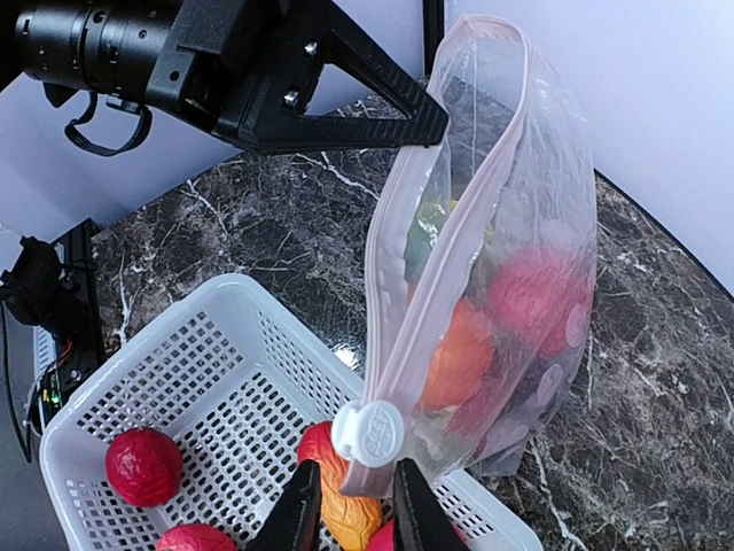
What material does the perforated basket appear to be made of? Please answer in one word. Plastic
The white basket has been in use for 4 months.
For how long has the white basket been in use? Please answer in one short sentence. The white basket has been in use for 4 months.
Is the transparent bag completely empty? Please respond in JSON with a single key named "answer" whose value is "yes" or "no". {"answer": "no"}
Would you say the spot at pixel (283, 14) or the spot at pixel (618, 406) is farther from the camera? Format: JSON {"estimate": "spot at pixel (618, 406)"}
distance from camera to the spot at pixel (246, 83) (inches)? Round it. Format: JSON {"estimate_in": 5}
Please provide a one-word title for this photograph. Robotics
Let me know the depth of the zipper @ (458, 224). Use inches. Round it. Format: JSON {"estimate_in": 4}
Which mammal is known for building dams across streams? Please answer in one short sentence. The beaver is known for building dams across streams.
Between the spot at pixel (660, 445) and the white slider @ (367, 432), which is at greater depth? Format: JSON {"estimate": "spot at pixel (660, 445)"}
